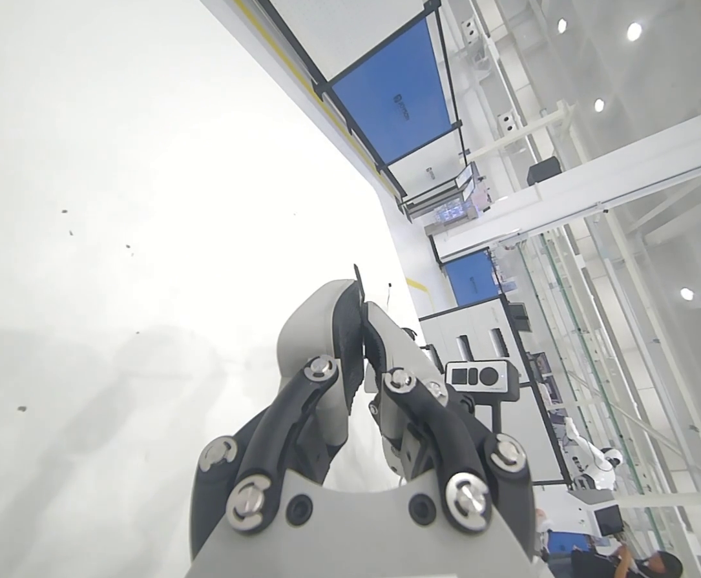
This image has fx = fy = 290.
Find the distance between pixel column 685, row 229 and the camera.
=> Somewhere near 3.03 m.
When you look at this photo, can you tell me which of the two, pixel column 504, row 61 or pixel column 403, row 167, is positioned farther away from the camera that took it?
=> The farther one is pixel column 504, row 61.
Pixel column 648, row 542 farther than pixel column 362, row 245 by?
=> 2.95 m more distance.
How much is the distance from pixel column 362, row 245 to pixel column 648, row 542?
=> Best guess: 5.87 m.
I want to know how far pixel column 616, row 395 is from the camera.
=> 3.74 m.
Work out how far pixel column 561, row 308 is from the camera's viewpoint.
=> I'd say 4.01 m.
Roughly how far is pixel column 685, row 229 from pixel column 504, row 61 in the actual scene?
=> Approximately 3.14 m.
